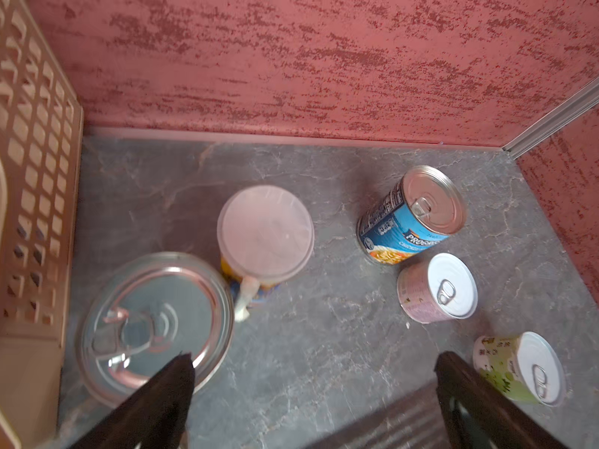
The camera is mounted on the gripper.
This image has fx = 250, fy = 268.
**Given the blue-labelled can at pixel (407, 217) and the spot at pixel (484, 174), return the one closer to the camera.**
the blue-labelled can at pixel (407, 217)

**Which is at a greater distance from the camera, the spot at pixel (595, 248) or the spot at pixel (299, 332)?**
the spot at pixel (595, 248)

**What's the camera depth reading for the spot at pixel (344, 337)? No need to be exact.**
30 cm

